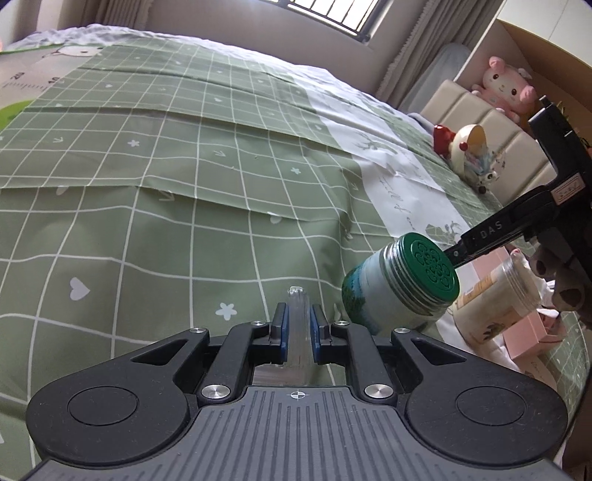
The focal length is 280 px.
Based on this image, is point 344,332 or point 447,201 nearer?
point 344,332

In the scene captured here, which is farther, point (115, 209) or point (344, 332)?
point (115, 209)

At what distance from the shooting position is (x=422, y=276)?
0.178 m

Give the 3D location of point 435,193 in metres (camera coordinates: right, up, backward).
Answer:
(0.306, 0.113, -0.556)

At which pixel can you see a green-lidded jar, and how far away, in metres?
[400,285], 0.182 metres

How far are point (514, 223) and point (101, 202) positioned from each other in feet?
1.010

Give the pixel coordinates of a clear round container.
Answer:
[496, 292]

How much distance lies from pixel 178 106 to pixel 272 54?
1.693m

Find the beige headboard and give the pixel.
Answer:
(481, 122)

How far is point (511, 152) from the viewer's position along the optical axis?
84.4 centimetres

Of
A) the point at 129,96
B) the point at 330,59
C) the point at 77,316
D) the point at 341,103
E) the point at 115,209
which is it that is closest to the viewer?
the point at 77,316

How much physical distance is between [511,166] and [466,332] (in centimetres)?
97.8

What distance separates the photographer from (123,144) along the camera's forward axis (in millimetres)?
242

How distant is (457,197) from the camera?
2.092ft

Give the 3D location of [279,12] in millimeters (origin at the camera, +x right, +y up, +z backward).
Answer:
(-127, 1562, -1381)

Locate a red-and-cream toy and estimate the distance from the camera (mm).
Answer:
(463, 148), 760 mm

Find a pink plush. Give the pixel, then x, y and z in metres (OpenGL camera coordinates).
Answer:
(505,87), at (1.126, 0.850, -0.996)

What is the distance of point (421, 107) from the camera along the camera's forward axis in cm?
167.7

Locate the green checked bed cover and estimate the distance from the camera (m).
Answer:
(148, 185), 0.200 m

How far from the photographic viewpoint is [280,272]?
21.3 cm

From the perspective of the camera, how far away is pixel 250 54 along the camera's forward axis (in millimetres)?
817

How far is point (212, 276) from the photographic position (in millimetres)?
189

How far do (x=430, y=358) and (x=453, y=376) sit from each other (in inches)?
0.74
